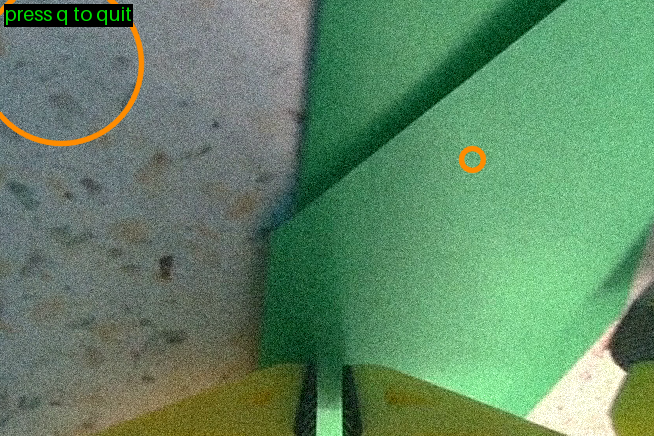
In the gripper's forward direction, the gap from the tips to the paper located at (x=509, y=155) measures 1.2 inches.
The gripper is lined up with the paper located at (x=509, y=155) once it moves 1.2 inches to the right and 1.0 inches up.
